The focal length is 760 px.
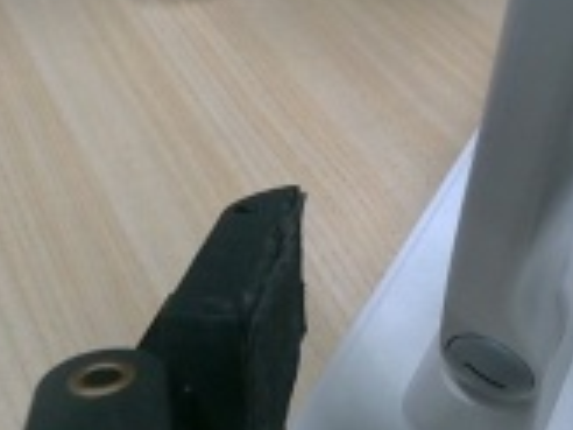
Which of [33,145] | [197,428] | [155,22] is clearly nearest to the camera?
[197,428]

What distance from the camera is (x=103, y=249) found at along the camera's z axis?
169 millimetres

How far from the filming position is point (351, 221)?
0.566 ft

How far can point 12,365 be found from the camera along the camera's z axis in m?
0.151

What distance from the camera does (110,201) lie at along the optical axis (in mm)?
177

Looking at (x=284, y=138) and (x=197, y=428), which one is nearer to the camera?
(x=197, y=428)

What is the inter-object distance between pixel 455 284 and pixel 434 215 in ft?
0.190

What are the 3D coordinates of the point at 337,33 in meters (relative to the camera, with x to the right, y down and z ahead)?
(0.015, -0.052, 0.217)

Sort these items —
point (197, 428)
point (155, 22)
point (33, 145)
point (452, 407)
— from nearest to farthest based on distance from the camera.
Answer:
point (197, 428)
point (452, 407)
point (33, 145)
point (155, 22)

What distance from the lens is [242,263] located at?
0.266ft

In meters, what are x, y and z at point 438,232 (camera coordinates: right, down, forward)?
(0.031, 0.003, 0.150)

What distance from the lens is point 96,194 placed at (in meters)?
0.179

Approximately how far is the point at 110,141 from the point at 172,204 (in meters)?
0.026

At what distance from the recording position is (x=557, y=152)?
73 millimetres

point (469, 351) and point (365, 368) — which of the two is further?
point (365, 368)

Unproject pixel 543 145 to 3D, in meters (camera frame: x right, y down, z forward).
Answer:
(0.026, -0.007, 0.073)

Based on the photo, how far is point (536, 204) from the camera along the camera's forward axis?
0.257ft

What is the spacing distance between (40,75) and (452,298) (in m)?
0.143

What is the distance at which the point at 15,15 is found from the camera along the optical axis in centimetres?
22.1

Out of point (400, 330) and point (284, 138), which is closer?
point (400, 330)

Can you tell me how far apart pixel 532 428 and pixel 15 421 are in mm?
91
